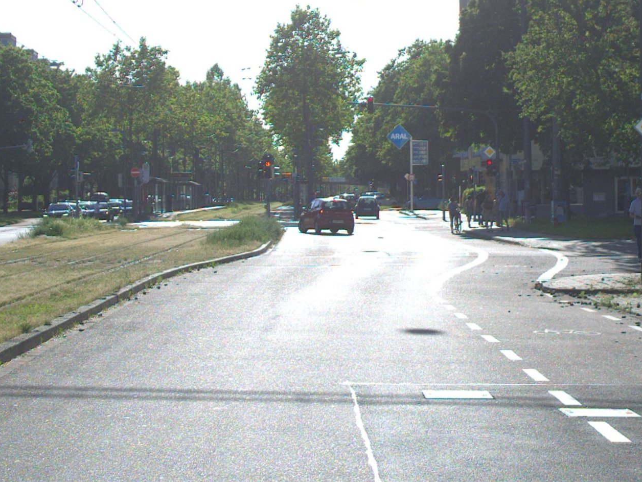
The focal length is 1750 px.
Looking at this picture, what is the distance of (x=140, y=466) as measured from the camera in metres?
9.86

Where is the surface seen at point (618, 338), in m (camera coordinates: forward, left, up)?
(19.56, -3.33, -1.08)

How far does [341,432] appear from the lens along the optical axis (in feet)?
37.0

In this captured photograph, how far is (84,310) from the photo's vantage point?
21447mm

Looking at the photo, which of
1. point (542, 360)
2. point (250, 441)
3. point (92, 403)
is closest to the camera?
point (250, 441)

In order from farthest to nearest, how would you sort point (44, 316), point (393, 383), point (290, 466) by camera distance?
point (44, 316)
point (393, 383)
point (290, 466)

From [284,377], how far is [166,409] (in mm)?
2443

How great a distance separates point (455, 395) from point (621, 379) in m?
2.16

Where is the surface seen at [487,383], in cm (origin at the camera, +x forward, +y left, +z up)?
(1463, -139, -118)

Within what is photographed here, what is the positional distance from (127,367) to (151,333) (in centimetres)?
392

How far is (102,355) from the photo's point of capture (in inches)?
661

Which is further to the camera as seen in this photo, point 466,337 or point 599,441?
point 466,337

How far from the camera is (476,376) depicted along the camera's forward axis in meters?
15.1

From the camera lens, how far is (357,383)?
14462 mm

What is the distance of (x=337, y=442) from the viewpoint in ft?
35.8

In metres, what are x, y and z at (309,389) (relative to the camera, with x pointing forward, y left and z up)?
(14.01, 0.09, -1.17)

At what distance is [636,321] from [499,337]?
3488 millimetres

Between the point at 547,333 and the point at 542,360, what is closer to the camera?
the point at 542,360

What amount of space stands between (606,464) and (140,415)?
3647mm

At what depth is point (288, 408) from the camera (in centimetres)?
1275

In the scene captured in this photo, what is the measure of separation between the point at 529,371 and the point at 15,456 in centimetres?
657

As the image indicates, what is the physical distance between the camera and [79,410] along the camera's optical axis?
12487 mm

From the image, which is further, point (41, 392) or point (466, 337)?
point (466, 337)
